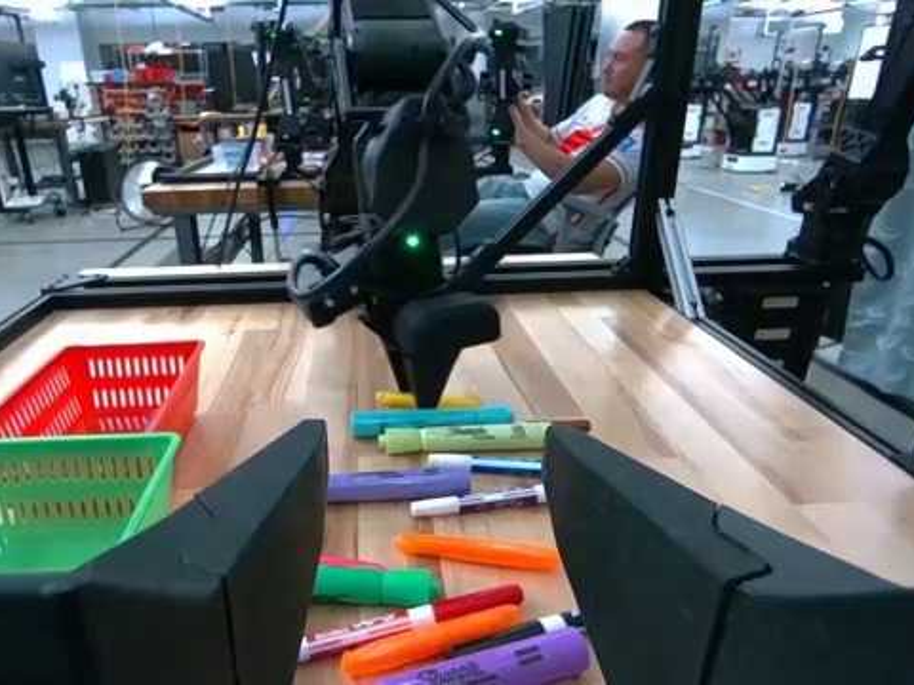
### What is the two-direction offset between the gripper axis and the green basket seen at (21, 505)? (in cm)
You'd move 22.7cm to the left and 15.2cm down.

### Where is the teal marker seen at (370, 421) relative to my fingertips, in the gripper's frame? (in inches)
The gripper should go 1.1in to the left, 6.0in down and 12.5in forward.

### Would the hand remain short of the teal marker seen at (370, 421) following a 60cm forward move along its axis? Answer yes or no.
no

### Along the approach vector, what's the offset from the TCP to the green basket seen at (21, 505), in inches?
Estimated 8.1in.

